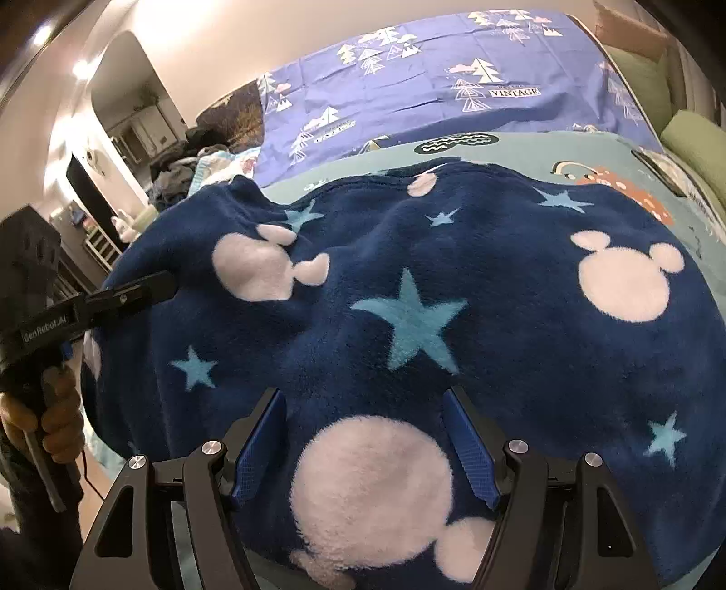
### Let me know the depth of the navy fleece garment @ [454, 282]. Report lengths in centimetres.
13.3

### Of point [227, 165] and point [418, 488], which has the smaller depth?
point [418, 488]

### how far away is point [156, 224] from the camera in this shot
Report lengths in centimetres.
14.3

### Which has the larger depth value, point [386, 494] or point [144, 312]?
point [144, 312]

